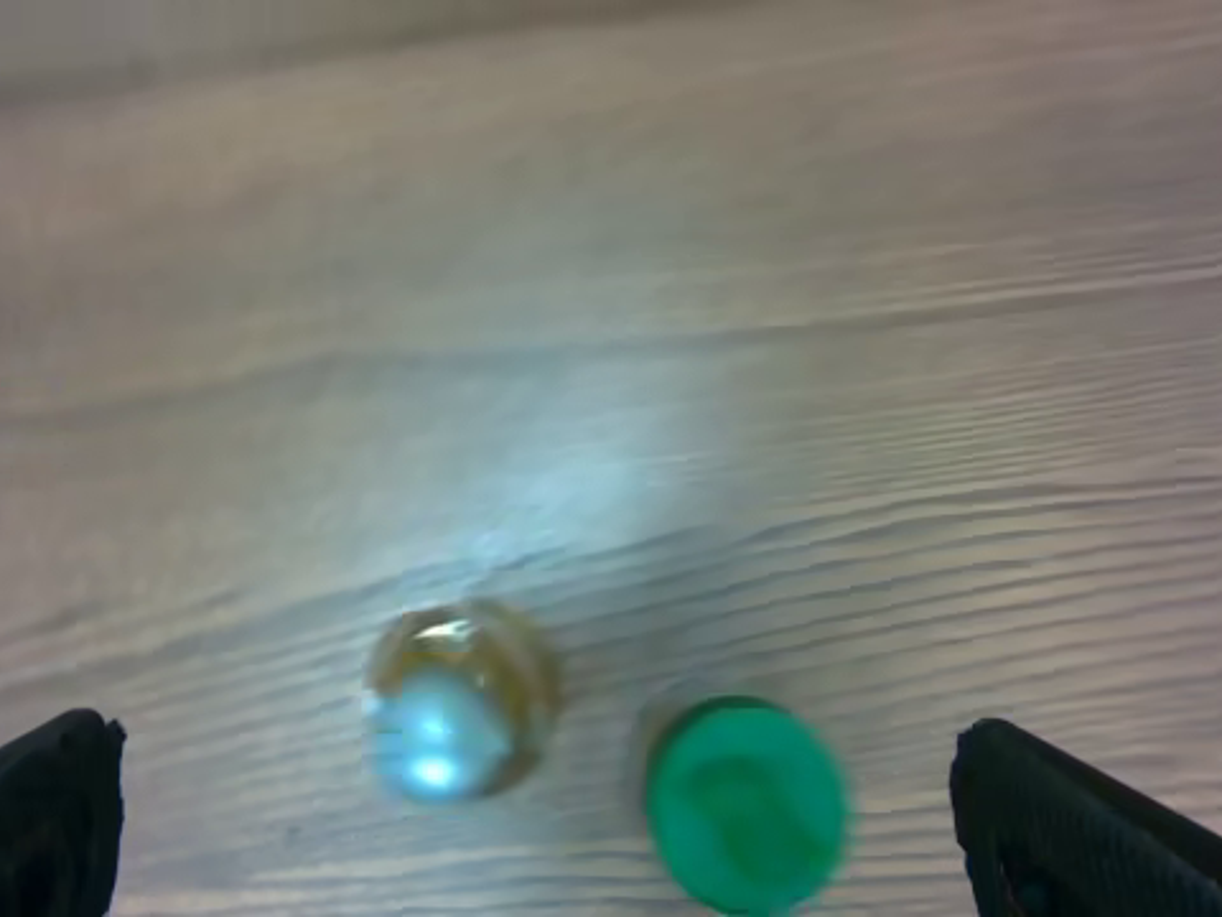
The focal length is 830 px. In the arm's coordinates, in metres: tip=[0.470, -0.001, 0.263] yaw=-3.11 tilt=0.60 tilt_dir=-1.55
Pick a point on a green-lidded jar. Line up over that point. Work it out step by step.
Green-lidded jar: pixel (744, 788)
Where the gripper would land: (557, 638)
Gap right in the image ≈ 0.061 m
Gap up in the image ≈ -0.043 m
Image right, in the arm's axes = (cos(yaw), sin(yaw)) = (cos(-3.11), sin(-3.11)) = (-1.000, -0.032)
Image up, in the arm's axes = (-sin(yaw), cos(yaw)) = (0.032, -1.000)
Move = gap right · image right + gap up · image up = 0.061 · (-1.000, -0.032) + (-0.043) · (0.032, -1.000) = (-0.062, 0.041) m
Goal = tip + move = (0.470, -0.001) + (-0.062, 0.041) = (0.408, 0.040) m
Distance to move = √((-0.062)² + 0.041²) = 0.074 m
Lined up before the move (within 0.02 m)? 0.074 ≥ 0.02, so no
